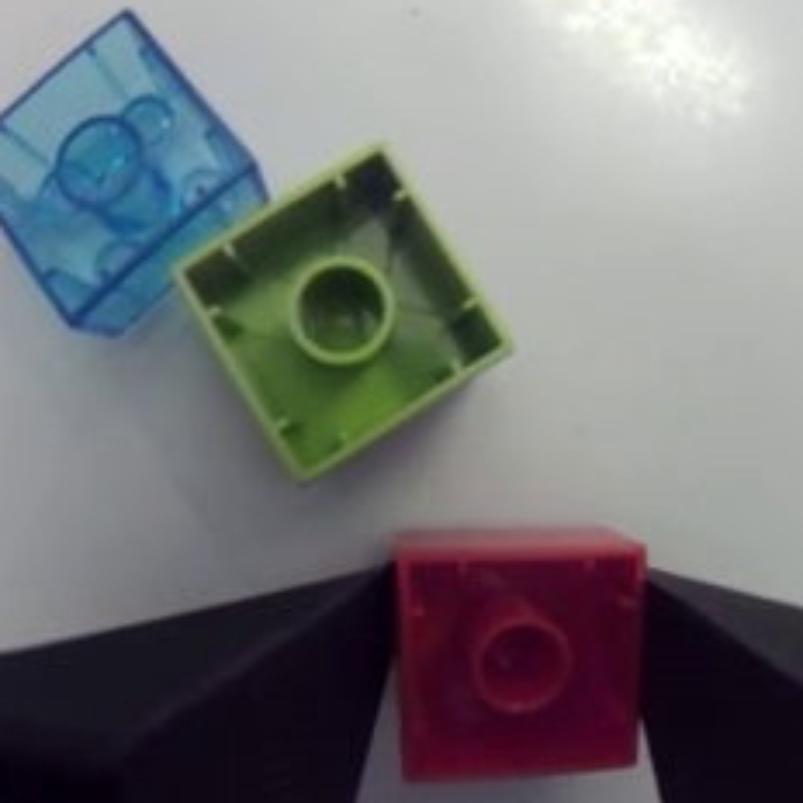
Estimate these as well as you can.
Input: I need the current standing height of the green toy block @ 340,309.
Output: 2.2 cm
